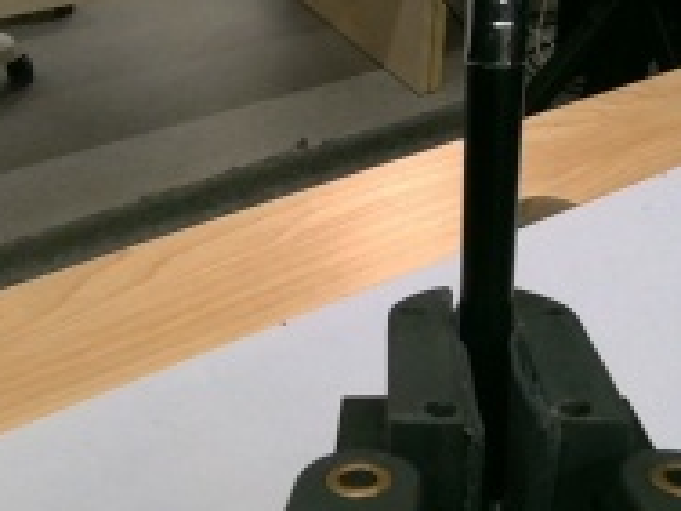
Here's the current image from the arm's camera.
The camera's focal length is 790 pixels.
What distance separates the spot at (48, 106) from the camera? (in centimeters) -> 167 cm from the camera.
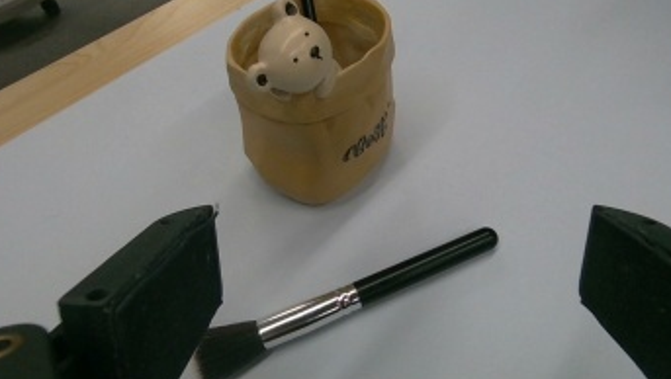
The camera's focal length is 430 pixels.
What distance separates the spot at (329, 153) from the camera? (in centimeters) -> 20 cm from the camera.
